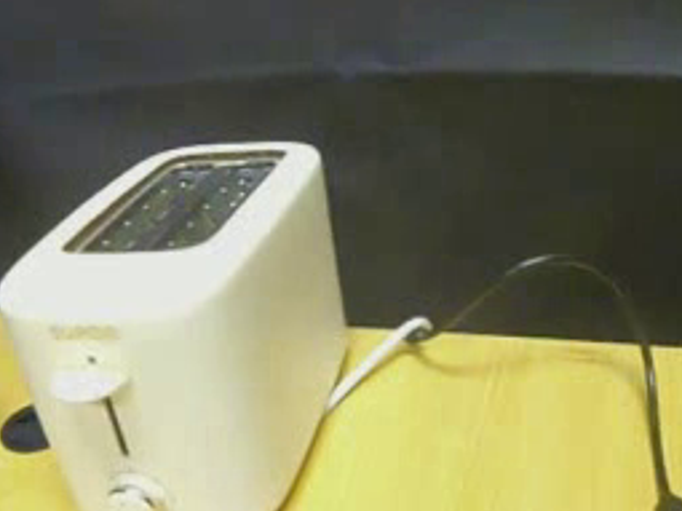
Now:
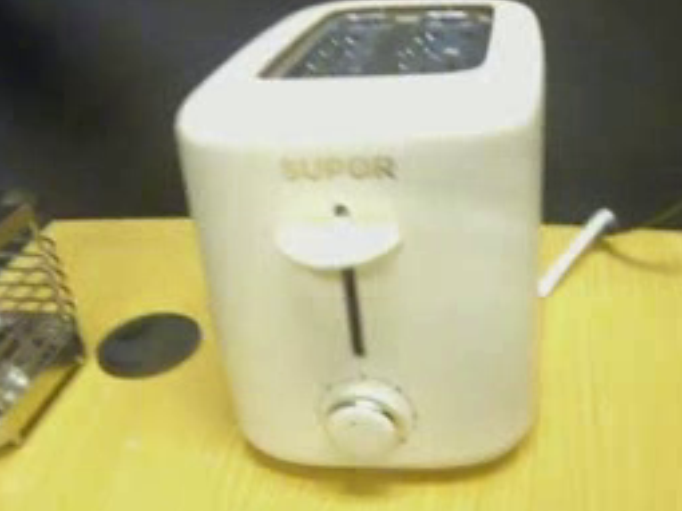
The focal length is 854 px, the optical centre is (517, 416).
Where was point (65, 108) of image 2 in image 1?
[8, 215]
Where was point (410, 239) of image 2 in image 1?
[136, 380]
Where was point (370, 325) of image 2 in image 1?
[130, 435]
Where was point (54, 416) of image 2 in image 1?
out of view
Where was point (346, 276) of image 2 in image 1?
[104, 403]
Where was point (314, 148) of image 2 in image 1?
[68, 320]
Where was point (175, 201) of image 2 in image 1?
hidden
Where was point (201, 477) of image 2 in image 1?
out of view
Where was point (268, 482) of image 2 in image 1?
out of view
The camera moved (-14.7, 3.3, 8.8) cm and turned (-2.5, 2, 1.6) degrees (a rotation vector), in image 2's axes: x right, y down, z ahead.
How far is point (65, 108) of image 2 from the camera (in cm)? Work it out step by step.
Match in image 1: (8, 215)
Lens distortion: too large to triangulate
Depth by eye ≈ 51.4 cm
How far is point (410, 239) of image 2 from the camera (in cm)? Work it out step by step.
Match in image 1: (136, 380)
Lens distortion: too large to triangulate
Depth by eye ≈ 26.1 cm
